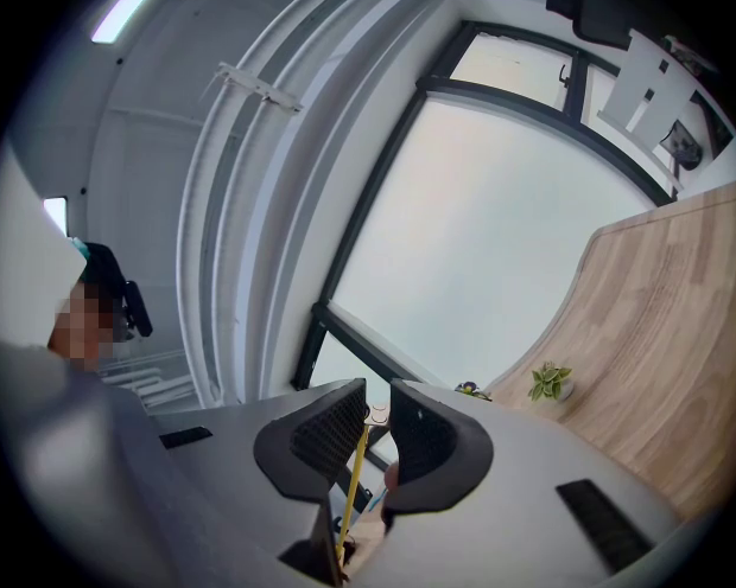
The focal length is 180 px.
[request] Please tell me the depth of point x=439, y=287 as seen from the camera. Report lengths in inches.
[reply] 35.5
[request] Please tell me the depth of point x=355, y=234 as seen from the camera. Report lengths in inches.
[reply] 43.3
[request] Please tell me the depth of point x=325, y=337 as seen from the camera. Report lengths in inches.
[reply] 51.5
[request] Please tell me the depth of point x=296, y=288 as seen from the camera. Report lengths in inches.
[reply] 40.5
